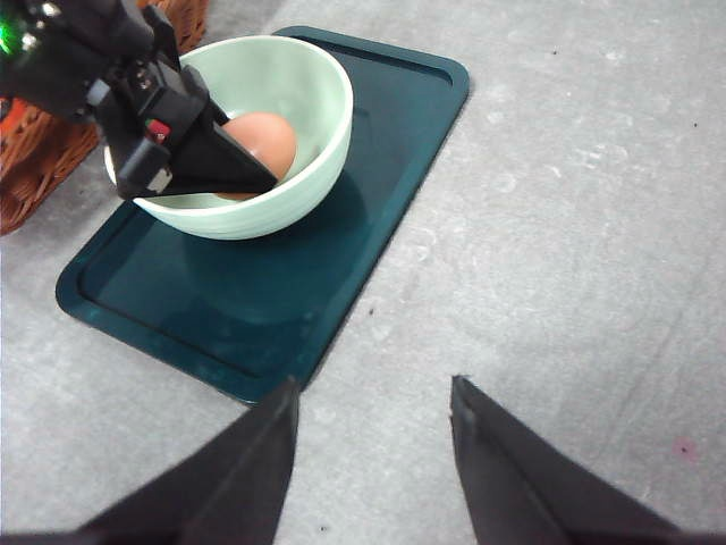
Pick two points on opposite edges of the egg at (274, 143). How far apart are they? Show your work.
Physical size ≈ 3.7 cm
Edges: (243, 114), (293, 160)
Size in pixels = √((293 - 243)² + (160 - 114)²) = 68 px
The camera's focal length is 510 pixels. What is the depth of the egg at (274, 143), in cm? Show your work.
Depth = focal length · physical size / size in pixels = 510 · 3.7 / 68 = 27.8 cm
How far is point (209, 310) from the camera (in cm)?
28.2
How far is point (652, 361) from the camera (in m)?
0.25
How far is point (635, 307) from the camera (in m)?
0.27
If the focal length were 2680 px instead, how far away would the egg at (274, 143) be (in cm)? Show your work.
Depth = focal length · physical size / size in pixels = 2680 · 3.7 / 68 = 145.8 cm
